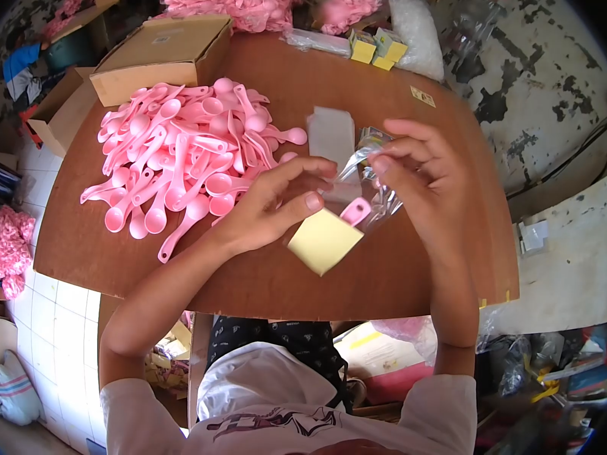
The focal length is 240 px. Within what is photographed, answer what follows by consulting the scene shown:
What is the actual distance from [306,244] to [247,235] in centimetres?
7.4

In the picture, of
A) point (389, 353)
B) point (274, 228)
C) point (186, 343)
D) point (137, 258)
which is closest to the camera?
point (274, 228)

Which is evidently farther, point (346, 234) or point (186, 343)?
point (186, 343)

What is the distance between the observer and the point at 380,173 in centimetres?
19.0

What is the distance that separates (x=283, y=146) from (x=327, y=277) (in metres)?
0.23

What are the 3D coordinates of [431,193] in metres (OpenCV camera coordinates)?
(0.107, -0.029, 0.175)

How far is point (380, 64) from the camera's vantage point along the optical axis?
0.58 m

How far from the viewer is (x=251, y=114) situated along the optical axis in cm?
35.2

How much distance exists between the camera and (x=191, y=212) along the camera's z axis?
1.002ft

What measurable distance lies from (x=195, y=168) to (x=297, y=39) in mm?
523

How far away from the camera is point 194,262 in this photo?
8.86 inches

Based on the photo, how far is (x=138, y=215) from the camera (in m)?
0.29

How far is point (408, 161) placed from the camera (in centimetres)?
20.4

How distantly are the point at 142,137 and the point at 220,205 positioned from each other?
0.17m

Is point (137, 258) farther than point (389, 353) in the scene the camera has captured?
No

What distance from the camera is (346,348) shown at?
1092 mm

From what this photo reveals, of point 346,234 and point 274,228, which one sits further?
point 346,234

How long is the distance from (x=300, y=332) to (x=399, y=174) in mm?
383

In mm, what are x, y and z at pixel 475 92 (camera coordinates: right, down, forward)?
(1252, -980, 1135)

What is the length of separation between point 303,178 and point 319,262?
0.10 m

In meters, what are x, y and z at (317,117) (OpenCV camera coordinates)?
(0.029, -0.206, 0.409)

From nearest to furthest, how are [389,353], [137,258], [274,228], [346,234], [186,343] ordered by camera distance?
[274,228], [346,234], [137,258], [186,343], [389,353]

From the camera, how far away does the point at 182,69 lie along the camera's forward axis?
30.2cm
